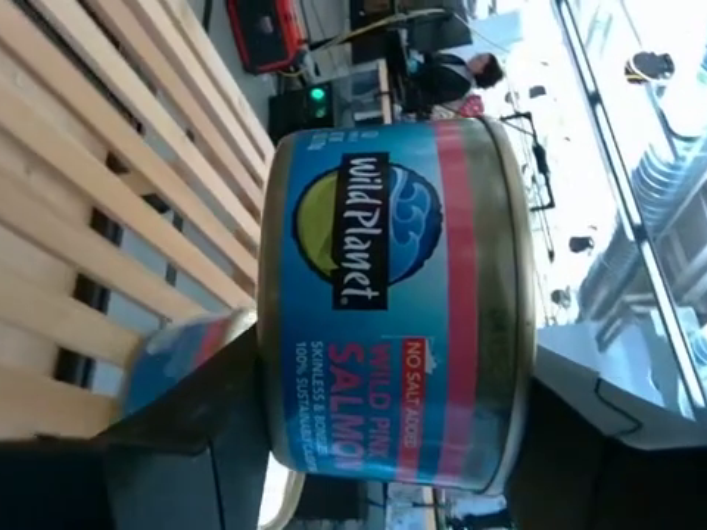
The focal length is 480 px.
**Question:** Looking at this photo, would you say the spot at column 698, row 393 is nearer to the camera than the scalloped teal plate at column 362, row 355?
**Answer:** not in frame

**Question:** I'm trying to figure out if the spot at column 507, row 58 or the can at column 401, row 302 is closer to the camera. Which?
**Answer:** can at column 401, row 302

